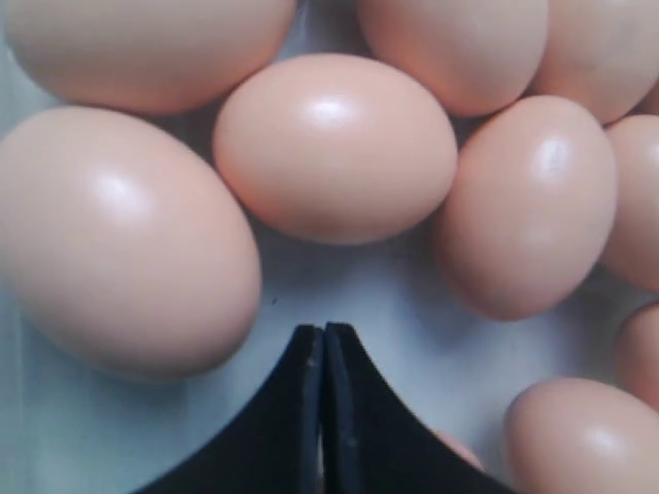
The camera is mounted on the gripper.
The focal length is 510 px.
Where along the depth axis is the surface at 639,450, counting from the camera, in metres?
0.125 m

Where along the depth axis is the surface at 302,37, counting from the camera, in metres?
0.144 m

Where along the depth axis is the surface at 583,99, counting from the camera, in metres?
0.136 m

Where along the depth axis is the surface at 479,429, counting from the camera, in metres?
0.162 m

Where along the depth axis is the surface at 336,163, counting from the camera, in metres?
0.100 m

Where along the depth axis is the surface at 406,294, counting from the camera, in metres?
0.155 m

